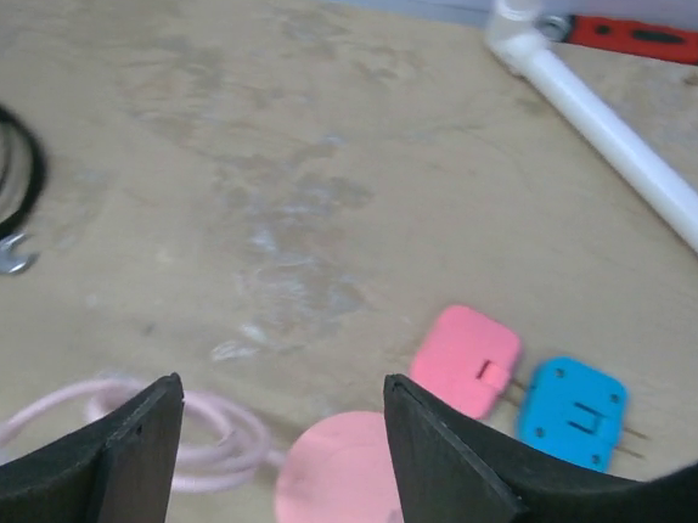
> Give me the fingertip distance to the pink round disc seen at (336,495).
~7.3 inches.
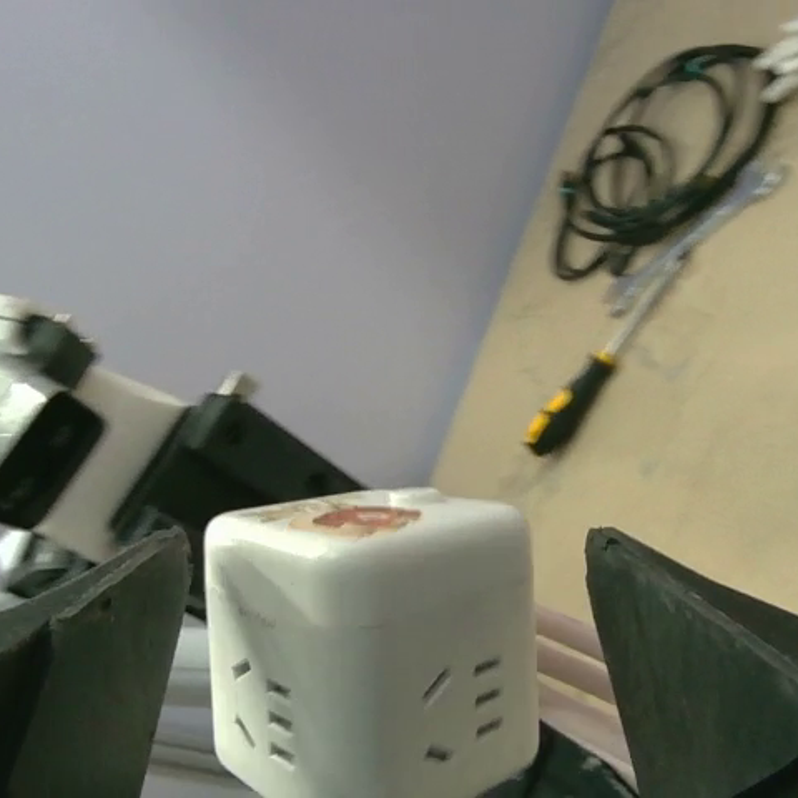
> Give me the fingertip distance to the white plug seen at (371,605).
~1.5 inches.
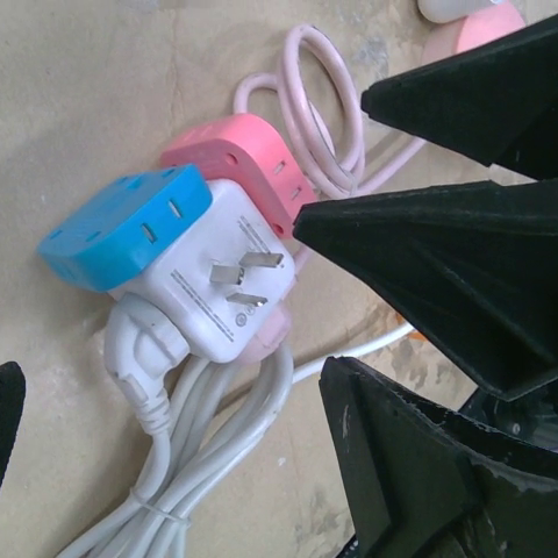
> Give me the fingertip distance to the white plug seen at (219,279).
~1.9 inches.
